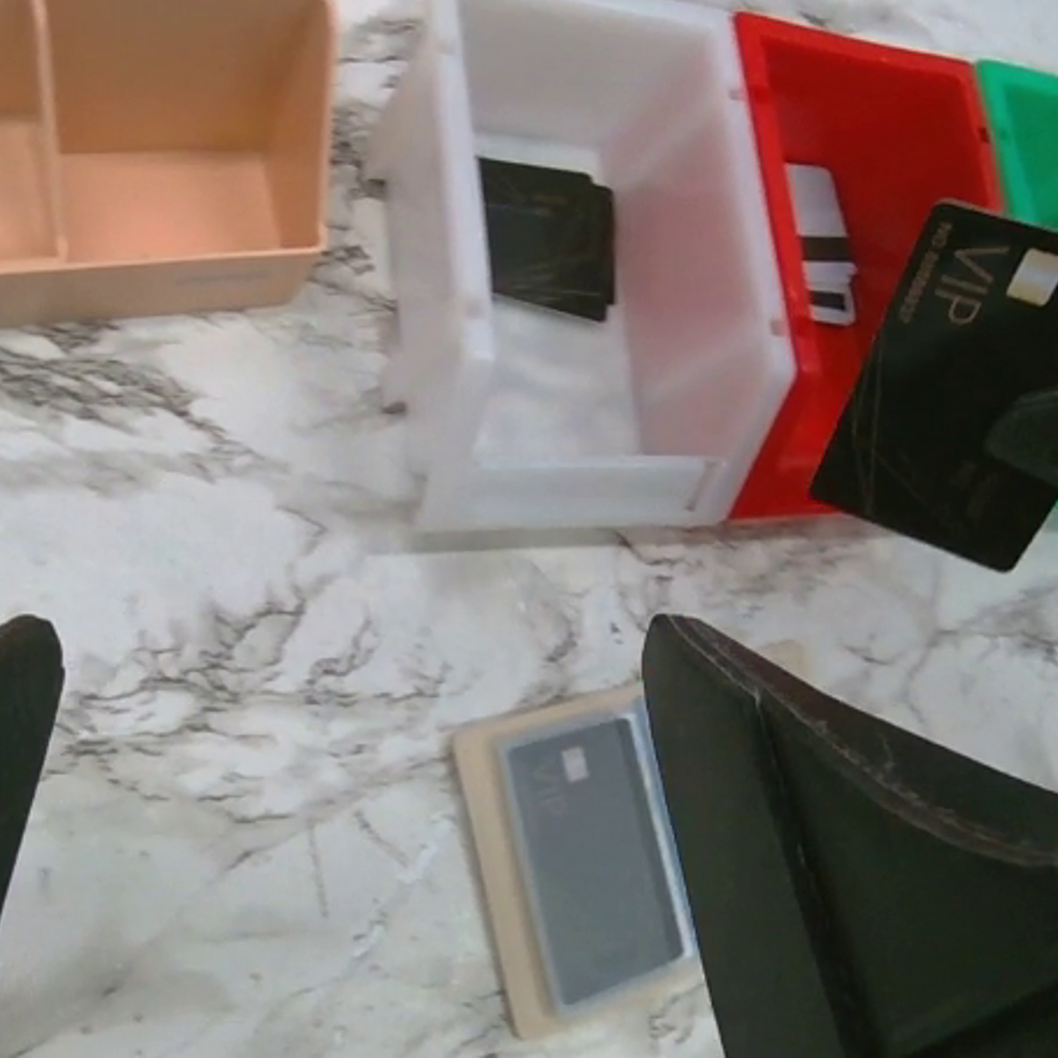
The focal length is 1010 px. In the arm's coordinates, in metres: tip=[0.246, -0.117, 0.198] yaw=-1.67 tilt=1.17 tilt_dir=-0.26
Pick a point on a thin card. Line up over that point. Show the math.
Thin card: at (1028, 308)
Spot straight below the gripper: (174, 723)
Error right in the image ≈ 0.158 m
Error up in the image ≈ 0.081 m
Image right, in the arm's axes = (cos(yaw), sin(yaw)) = (cos(-1.67), sin(-1.67)) = (-0.099, -0.995)
Image up, in the arm's axes = (-sin(yaw), cos(yaw)) = (0.995, -0.099)
Move = error right × image right + error up × image up = 0.158 × (-0.099, -0.995) + 0.081 × (0.995, -0.099) = (0.065, -0.165) m
Target = tip + move = (0.246, -0.117) + (0.065, -0.165) = (0.311, -0.282) m
Length of the move = √(0.065² + (-0.165)²) = 0.177 m
Lined up to begin with (within 0.02 m)? 0.177 ≥ 0.02, so no
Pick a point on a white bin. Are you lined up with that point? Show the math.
White bin: at (589, 424)
Spot straight below the gripper: (174, 723)
Error right in the image ≈ 0.152 m
Error up in the image ≈ 0.117 m
Image right, in the arm's axes = (cos(yaw), sin(yaw)) = (cos(-1.67), sin(-1.67)) = (-0.099, -0.995)
Image up, in the arm's axes = (-sin(yaw), cos(yaw)) = (0.995, -0.099)
Move = error right × image right + error up × image up = 0.152 × (-0.099, -0.995) + 0.117 × (0.995, -0.099) = (0.101, -0.163) m
Target = tip + move = (0.246, -0.117) + (0.101, -0.163) = (0.347, -0.280) m
Length of the move = √(0.101² + (-0.163)²) = 0.192 m
Lined up (within 0.02 m)? 0.192 ≥ 0.02, so no
